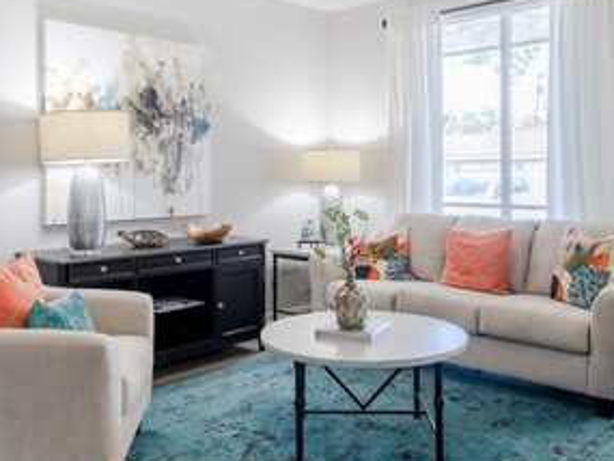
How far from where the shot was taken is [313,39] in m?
5.68

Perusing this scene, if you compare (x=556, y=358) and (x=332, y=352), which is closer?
(x=332, y=352)

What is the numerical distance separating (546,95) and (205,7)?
2.50m

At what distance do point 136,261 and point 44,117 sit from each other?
0.96m

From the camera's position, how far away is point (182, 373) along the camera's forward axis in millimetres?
3986

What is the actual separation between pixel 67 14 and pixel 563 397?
141 inches

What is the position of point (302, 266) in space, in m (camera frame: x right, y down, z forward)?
(-0.03, 0.28, 5.46)

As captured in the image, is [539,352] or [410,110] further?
[410,110]

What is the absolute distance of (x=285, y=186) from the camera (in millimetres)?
5495

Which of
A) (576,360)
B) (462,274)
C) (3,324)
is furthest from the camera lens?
(462,274)

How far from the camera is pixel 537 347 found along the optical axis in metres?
3.46

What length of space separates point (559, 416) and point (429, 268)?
4.79 ft

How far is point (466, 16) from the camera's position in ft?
16.0

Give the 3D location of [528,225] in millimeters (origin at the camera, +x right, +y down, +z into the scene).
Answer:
(1387, -43, 4204)

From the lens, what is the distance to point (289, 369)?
4.01 meters

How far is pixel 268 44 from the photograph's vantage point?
530 centimetres

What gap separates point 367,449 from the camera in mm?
2872

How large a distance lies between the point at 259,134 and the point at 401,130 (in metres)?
1.13

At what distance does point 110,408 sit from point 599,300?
89.2 inches

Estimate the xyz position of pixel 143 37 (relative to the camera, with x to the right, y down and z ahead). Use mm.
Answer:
(-1090, -1290, 4372)

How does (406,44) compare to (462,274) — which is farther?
(406,44)

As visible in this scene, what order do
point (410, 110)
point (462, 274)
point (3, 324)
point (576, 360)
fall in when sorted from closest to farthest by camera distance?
point (3, 324) < point (576, 360) < point (462, 274) < point (410, 110)

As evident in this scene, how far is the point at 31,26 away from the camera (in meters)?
3.83
